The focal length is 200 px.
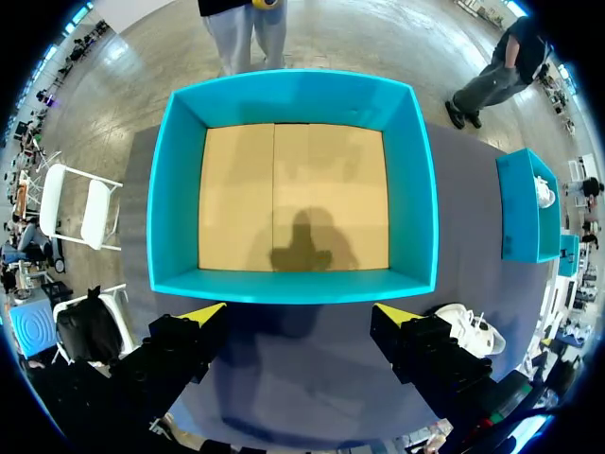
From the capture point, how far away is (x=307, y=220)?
0.341 m

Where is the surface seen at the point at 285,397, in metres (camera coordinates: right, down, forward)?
(-0.035, 0.384, 0.344)

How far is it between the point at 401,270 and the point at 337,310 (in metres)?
0.138

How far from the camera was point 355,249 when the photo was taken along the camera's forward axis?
0.340 meters

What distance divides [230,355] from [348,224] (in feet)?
1.169

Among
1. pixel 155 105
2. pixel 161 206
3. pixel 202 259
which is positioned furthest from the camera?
pixel 155 105

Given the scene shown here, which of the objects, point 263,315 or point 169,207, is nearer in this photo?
point 169,207

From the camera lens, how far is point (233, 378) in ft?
1.127

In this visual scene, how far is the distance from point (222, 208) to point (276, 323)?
0.232 meters

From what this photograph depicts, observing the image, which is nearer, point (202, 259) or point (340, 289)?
point (340, 289)

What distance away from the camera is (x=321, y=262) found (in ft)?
1.114

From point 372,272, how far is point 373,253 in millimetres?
43

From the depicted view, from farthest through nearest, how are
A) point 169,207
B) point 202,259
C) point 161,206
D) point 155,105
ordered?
point 155,105
point 202,259
point 169,207
point 161,206

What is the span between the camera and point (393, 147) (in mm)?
302

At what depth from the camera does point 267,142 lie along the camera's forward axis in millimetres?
341

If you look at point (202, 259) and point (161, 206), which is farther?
point (202, 259)

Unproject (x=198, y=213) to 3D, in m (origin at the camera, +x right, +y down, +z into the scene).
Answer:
(-0.193, -0.035, 0.339)

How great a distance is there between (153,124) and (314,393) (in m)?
1.698

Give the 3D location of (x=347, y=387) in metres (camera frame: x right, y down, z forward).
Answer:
(0.106, 0.354, 0.345)

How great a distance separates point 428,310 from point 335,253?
0.845 ft

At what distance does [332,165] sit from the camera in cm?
34.2

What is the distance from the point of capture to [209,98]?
0.246 metres

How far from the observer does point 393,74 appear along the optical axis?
1.077 m
